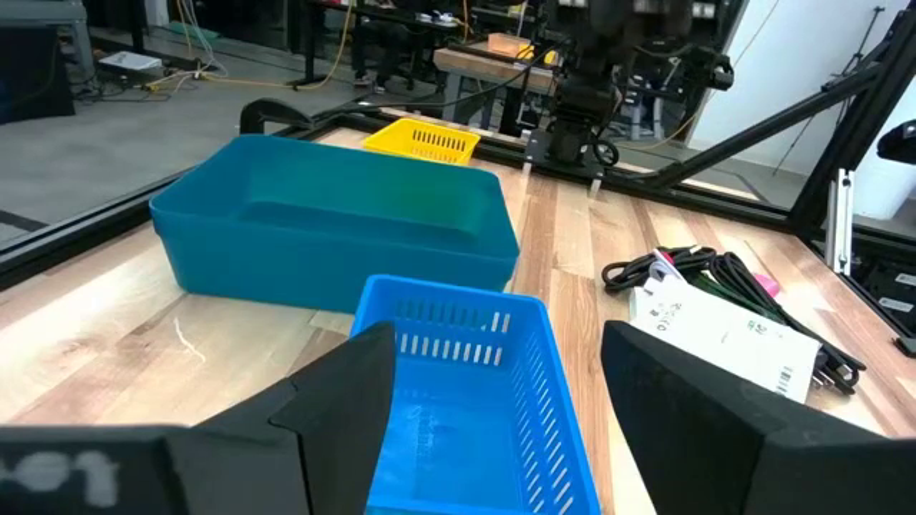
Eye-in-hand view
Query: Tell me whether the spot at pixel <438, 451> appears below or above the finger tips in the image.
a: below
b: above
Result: a
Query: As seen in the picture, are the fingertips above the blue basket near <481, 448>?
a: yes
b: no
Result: a
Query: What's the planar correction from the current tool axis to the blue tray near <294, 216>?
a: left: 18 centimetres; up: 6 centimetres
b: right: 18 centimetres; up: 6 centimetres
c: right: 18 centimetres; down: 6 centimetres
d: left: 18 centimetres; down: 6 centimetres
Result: d
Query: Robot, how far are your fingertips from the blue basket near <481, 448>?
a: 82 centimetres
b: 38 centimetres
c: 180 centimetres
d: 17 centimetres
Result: d
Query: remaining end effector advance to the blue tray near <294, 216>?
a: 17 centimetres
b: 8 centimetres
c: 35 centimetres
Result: c
